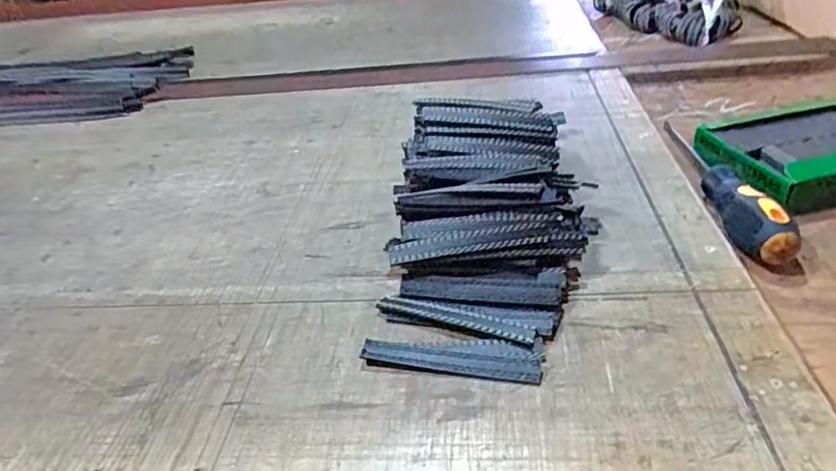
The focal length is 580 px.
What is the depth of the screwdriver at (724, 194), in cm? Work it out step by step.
Edges: (664, 127), (799, 229)
Actual span parallel to the image plane ≈ 12.2 cm
Span in the image = √((799 − 664)² + (229 − 127)²) = 169 px
Distance from the camera = focal length × actual span ÷ span in the image = 580 × 12.2 ÷ 169 = 41.9 cm
